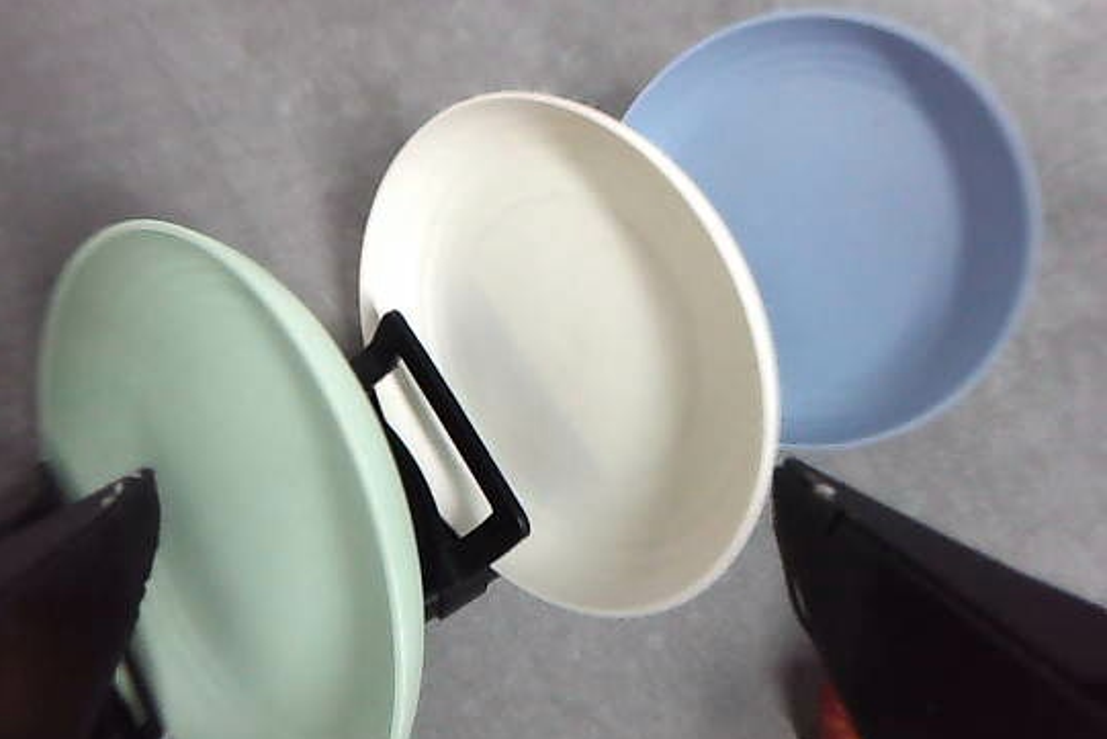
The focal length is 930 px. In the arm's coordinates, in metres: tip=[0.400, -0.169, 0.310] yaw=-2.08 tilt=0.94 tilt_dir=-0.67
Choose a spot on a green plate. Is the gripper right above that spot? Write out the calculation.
Green plate: at (187, 367)
Spot straight below the gripper: (350, 702)
Error right in the image ≈ -0.062 m
Error up in the image ≈ 0.106 m
Image right, in the arm's axes = (cos(yaw), sin(yaw)) = (cos(-2.08), sin(-2.08)) = (-0.487, -0.873)
Image up, in the arm's axes = (-sin(yaw), cos(yaw)) = (0.873, -0.487)
Move = error right × image right + error up × image up = -0.062 × (-0.487, -0.873) + 0.106 × (0.873, -0.487) = (0.123, 0.003) m
New position = tip + move = (0.400, -0.169) + (0.123, 0.003) = (0.523, -0.166) m
Length of the move = √(0.123² + 0.003²) = 0.123 m
Lined up (within 0.02 m)? 0.123 ≥ 0.02, so no
